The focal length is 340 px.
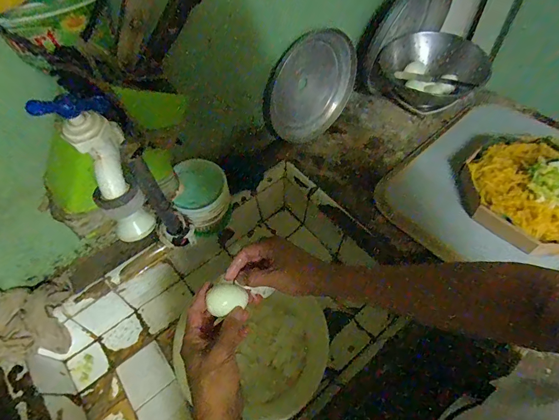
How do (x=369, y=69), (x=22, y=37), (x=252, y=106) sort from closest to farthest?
(x=22, y=37) → (x=252, y=106) → (x=369, y=69)

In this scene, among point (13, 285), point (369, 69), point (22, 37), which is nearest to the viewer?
point (22, 37)

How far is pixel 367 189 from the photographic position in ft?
2.330

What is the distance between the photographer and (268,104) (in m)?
0.723

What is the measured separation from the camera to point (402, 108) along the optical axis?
805 millimetres

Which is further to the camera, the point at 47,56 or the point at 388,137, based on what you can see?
the point at 388,137

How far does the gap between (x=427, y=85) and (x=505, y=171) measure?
0.877 ft

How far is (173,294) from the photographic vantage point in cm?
70.5

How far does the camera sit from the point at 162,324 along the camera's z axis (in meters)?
0.675

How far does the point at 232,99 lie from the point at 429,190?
0.440m

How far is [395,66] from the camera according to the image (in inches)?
30.69

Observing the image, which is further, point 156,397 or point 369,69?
point 369,69

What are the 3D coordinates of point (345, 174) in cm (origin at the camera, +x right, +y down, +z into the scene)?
(14.4, -7.7, 73.5)

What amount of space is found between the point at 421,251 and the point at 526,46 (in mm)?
500

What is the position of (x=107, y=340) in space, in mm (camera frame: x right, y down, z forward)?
(-335, 254, 659)

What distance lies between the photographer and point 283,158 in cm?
74.7

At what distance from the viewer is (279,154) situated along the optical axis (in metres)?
0.746

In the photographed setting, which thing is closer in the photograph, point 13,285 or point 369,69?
point 13,285

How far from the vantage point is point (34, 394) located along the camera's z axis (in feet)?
1.733

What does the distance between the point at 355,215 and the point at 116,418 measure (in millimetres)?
562

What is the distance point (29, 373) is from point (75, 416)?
10.5 cm

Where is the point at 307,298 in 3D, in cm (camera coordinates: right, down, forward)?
(5.3, 16.7, 64.1)

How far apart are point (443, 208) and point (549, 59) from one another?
0.415 meters
